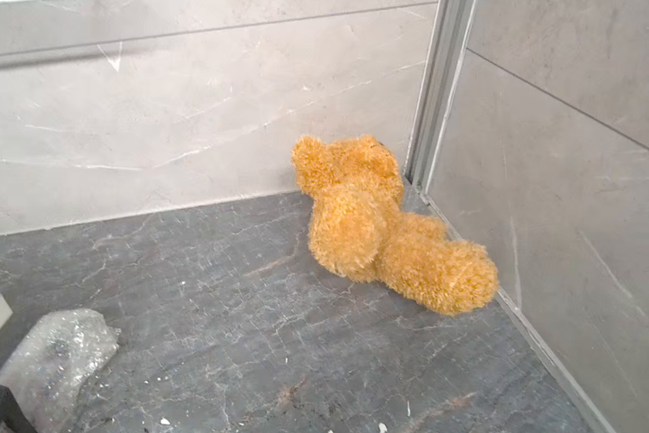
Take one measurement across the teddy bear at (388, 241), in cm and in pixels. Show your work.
Physical span ≈ 24.2 cm
Opposite edges: (294, 145), (458, 313)
Apparent span = √((458 - 294)² + (313 - 145)²) = 235 px
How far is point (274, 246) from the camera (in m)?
0.533
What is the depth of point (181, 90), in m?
0.518
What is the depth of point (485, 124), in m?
0.501
